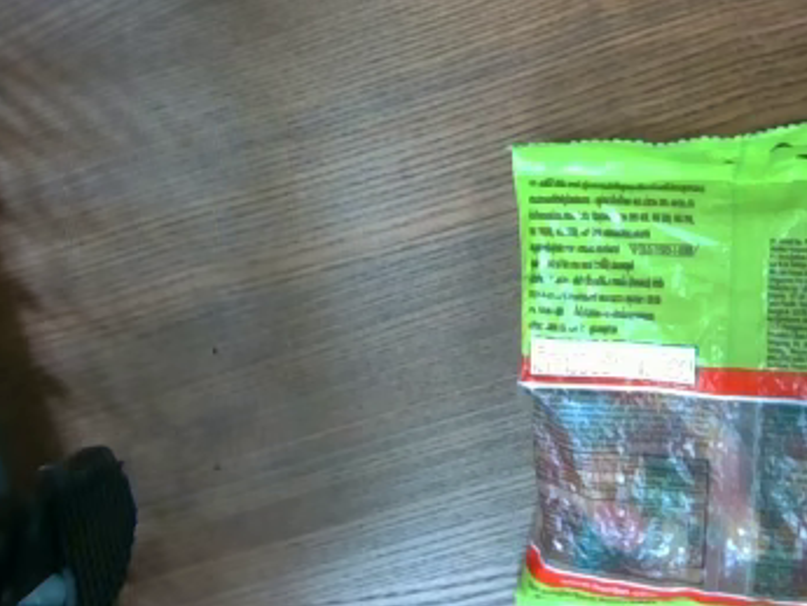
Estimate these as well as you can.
so is the green snack bag near (754, 263) left of the tool tip or what
=> no
how far in front of the tool tip is the green snack bag near (754, 263), along the approach
=> 120 mm
